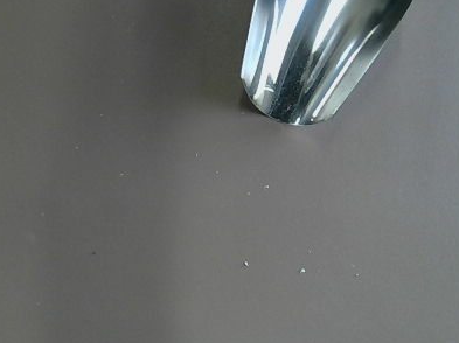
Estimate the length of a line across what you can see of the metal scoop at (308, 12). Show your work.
True size ≈ 9.0 cm
Endpoints: (256, 1), (391, 30)
Apparent size = √((391 − 256)² + (30 − 1)²) = 138 px
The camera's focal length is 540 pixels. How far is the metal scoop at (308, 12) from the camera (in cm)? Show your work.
Distance from the camera = focal length × true size / apparent size = 540 × 9.0 / 138 = 35.2 cm
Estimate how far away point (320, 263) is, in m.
0.377
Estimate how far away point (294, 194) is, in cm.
37.8
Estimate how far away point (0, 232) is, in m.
0.377
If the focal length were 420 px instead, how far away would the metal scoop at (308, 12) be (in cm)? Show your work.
Distance from the camera = focal length × true size / apparent size = 420 × 9.0 / 138 = 27.4 cm
